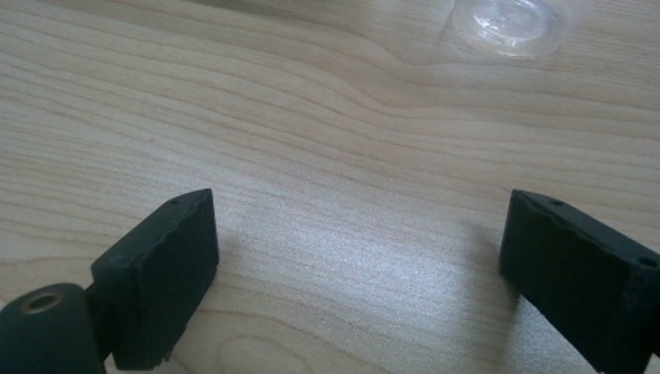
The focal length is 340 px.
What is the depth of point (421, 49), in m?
0.143
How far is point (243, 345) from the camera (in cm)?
9.0
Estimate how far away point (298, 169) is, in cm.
11.6
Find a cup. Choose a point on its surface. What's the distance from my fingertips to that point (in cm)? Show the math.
Where the fingertips would meet: at (355, 212), depth: about 11.2 cm
Cup: at (519, 28), depth: about 14.8 cm
Forward = object depth - fingertip depth = 14.8 - 11.2 = 3.6 cm
Right of the fingertips: about 7.5 cm
Down from the fingertips: about -7.8 cm
Distance = sqrt(forward^2 + right^2 + down^2) = sqrt(3.6^2 + 7.5^2 + (-7.8)^2) = 11.4 cm
